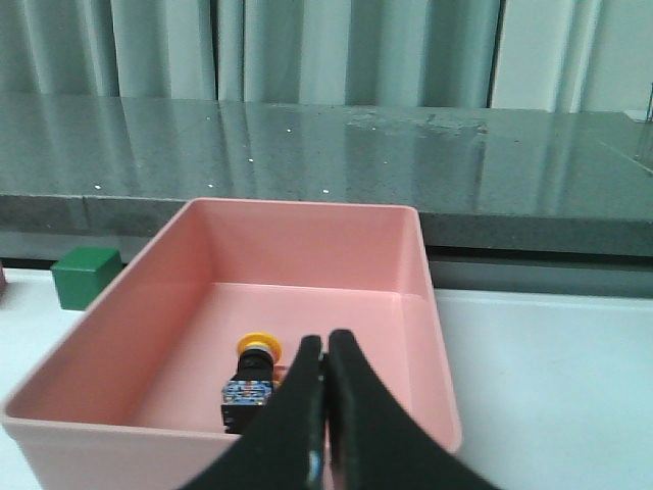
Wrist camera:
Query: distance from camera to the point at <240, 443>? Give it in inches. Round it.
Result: 3 inches or so.
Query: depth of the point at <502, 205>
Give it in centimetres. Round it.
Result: 54 centimetres, roughly.
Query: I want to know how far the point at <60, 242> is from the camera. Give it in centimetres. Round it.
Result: About 58 centimetres from the camera.
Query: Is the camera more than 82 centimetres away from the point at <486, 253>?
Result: no
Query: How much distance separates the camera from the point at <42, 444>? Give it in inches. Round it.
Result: It's roughly 10 inches from the lens.
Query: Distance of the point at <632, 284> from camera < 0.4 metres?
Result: no
